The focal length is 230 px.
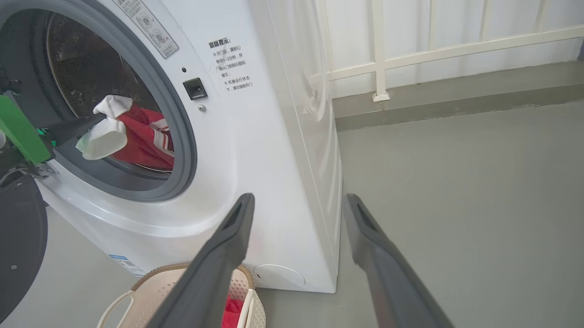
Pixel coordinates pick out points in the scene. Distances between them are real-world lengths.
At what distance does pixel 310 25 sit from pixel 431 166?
0.519 m

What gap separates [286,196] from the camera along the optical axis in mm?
282

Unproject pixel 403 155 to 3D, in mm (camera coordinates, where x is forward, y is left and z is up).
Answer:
(714, -363, 27)

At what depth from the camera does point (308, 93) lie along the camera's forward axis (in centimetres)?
32.8

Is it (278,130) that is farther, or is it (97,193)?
(97,193)

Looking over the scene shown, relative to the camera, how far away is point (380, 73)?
845mm

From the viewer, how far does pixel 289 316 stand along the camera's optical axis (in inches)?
16.67

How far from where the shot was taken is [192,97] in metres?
0.244

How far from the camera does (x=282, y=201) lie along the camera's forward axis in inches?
11.41

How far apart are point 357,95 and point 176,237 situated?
857 mm

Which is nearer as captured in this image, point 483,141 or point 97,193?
point 97,193

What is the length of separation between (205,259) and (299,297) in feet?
1.490

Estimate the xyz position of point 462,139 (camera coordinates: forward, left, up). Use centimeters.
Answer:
(70.0, -55.1, 8.0)

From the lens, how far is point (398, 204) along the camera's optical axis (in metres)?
0.571

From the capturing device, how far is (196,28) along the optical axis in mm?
186

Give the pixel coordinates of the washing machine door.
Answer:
[18, 246]

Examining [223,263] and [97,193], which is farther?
[97,193]

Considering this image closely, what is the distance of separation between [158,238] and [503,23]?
47.63 inches
